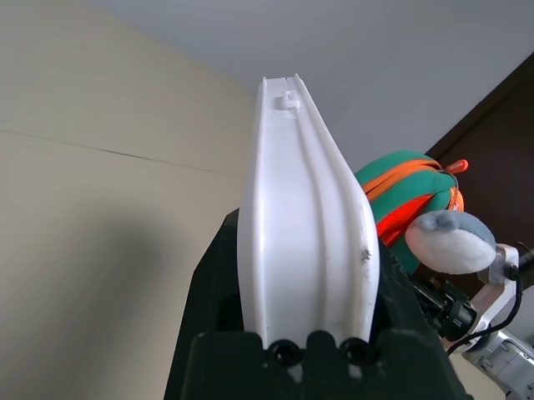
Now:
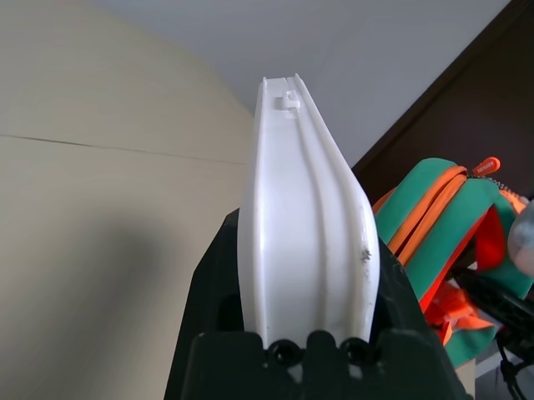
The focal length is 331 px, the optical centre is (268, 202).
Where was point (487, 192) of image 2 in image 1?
moved
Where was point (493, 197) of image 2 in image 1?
moved
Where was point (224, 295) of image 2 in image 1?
on the gripper
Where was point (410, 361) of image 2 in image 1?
on the gripper
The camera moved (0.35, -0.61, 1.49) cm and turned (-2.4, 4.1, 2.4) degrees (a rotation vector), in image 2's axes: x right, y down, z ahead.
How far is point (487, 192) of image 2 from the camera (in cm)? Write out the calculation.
Match in image 1: it moved, so can't triangulate
Estimated depth ≈ 29.3 cm
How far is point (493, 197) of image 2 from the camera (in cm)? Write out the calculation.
Match in image 1: it moved, so can't triangulate
Estimated depth ≈ 29.1 cm
